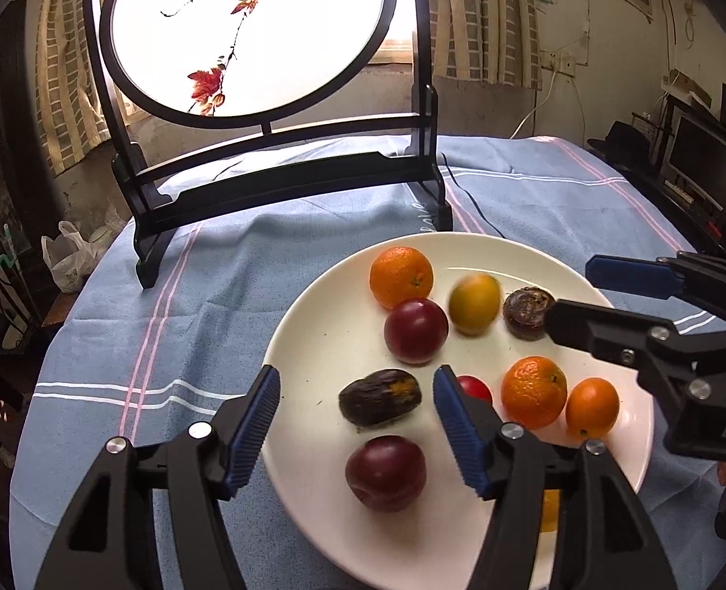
So how much further back is the white plate @ (311, 326) than the dark wrinkled fruit @ (380, 403), then in cm? -> Roughly 5.4 cm.
what's the real distance the spot at (159, 232) to the dark wrinkled fruit @ (380, 403)
(Unit: cm) -> They're about 33.7 cm apart.
Is the spot at (290, 155) at a shallower depth than the spot at (295, 348)? -> no
Between the spot at (508, 391) and the spot at (159, 232), how much farther out is the latter in cm? -> by 16.1 cm
Could you estimate how far the spot at (103, 247) is from the camera in cm? -> Close to 78.0 cm.
